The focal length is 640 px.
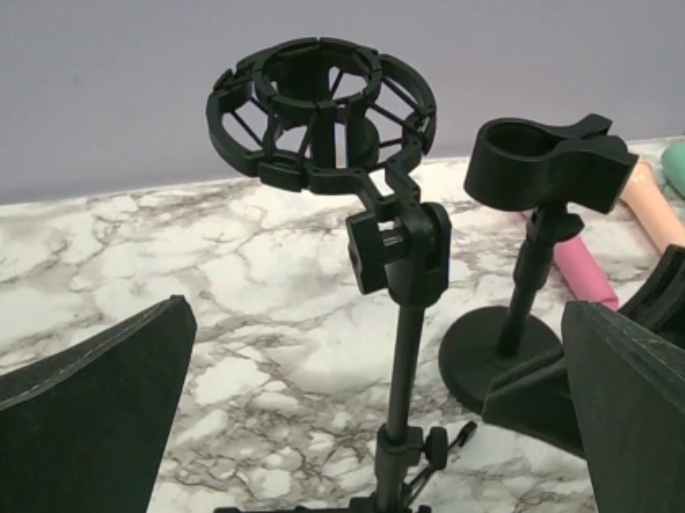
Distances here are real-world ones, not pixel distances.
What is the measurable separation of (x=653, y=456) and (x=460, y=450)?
412 mm

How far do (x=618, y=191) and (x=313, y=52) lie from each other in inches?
8.17

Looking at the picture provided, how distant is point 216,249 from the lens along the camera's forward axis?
2.080 feet

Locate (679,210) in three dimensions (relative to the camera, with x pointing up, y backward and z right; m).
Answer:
(0.051, -0.675, 0.375)

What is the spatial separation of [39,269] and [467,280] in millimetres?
396

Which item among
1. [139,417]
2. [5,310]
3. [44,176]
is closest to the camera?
[139,417]

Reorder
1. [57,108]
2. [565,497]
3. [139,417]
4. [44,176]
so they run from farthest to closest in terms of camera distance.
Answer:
1. [44,176]
2. [57,108]
3. [565,497]
4. [139,417]

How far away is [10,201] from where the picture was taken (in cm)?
68.8

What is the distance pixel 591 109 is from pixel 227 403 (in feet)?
1.738

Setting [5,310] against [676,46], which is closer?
[5,310]

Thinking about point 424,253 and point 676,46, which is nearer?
point 424,253

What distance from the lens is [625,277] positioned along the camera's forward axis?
60.8cm

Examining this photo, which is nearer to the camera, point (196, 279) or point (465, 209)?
point (196, 279)

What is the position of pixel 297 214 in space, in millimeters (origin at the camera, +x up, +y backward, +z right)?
(44, -671, -45)

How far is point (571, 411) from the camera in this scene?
0.922ft

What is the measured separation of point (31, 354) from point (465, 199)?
43.5 cm

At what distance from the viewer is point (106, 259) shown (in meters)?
0.625

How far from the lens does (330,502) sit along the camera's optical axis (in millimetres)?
459

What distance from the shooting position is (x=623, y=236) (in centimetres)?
64.9

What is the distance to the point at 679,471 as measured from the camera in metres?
0.085

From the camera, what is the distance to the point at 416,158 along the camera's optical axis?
9.87 inches

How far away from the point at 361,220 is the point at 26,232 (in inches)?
21.14

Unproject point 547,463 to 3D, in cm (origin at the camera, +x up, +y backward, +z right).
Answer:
(-15.8, -47.7, 15.6)
